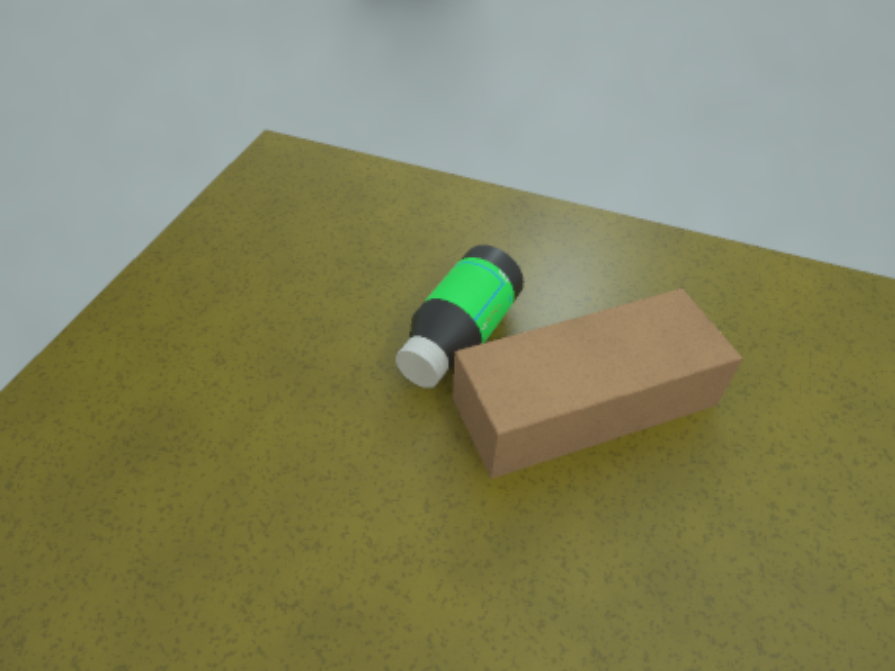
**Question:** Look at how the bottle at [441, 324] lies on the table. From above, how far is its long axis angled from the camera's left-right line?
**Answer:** roughly 60 degrees

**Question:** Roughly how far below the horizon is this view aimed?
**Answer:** roughly 48 degrees

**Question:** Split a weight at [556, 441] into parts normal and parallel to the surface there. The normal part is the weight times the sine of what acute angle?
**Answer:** roughly 0 degrees

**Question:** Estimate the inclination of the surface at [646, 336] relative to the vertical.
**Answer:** roughly 90 degrees

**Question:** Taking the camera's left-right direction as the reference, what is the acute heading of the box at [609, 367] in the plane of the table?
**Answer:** roughly 21 degrees

